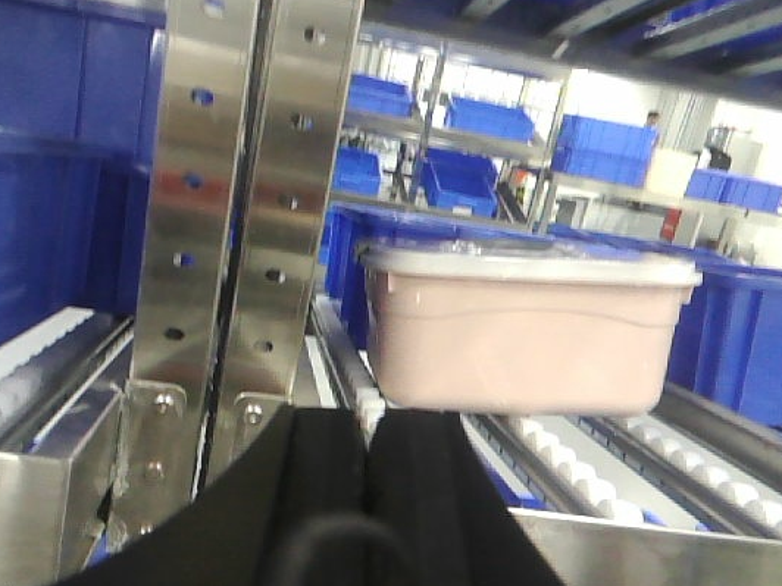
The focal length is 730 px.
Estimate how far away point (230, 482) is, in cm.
9.0
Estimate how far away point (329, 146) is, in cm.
43.1
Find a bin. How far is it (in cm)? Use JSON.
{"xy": [525, 326], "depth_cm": 63.7}
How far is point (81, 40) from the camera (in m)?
0.76
